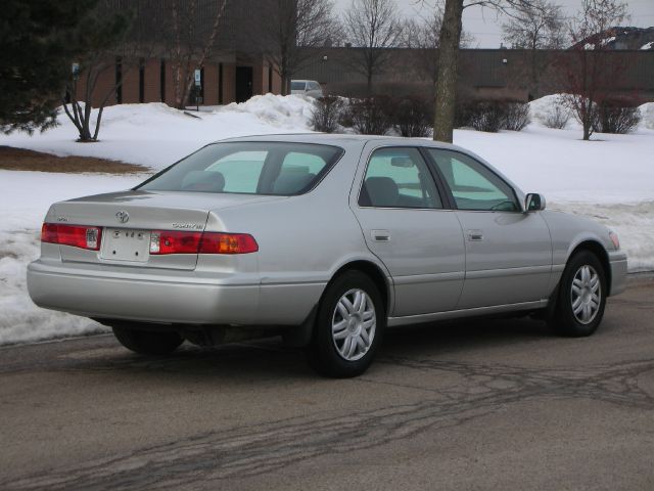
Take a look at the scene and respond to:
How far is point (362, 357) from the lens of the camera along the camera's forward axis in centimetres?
700

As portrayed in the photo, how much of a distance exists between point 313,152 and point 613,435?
2743mm

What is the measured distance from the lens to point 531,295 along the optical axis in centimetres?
836

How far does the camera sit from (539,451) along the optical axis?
212 inches

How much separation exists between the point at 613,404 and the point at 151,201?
2.92 metres

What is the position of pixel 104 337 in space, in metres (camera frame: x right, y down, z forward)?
(-1.68, 0.69, 8.52)

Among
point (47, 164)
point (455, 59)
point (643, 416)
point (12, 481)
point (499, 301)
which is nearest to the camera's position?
point (12, 481)

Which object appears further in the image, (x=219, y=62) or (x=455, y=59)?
(x=219, y=62)

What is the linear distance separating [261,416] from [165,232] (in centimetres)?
121

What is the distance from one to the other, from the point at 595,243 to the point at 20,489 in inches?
218

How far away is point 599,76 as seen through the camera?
3784cm

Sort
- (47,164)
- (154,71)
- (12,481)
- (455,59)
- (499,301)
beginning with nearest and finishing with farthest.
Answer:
(12,481), (499,301), (455,59), (47,164), (154,71)

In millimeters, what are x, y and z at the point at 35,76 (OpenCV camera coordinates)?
(-4881, -2830, 18906)

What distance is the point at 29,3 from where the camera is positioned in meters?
18.2

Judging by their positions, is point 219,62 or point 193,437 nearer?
point 193,437

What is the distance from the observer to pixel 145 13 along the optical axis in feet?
105

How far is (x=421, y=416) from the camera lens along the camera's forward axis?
604 cm

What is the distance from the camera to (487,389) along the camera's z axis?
22.2 feet

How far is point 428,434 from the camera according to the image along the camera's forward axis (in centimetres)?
568

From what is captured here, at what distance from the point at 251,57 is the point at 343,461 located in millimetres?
48061

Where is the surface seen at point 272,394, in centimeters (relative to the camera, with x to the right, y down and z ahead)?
(-32, 86, 655)

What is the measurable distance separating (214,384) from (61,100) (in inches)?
629

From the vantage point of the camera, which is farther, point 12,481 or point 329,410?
point 329,410
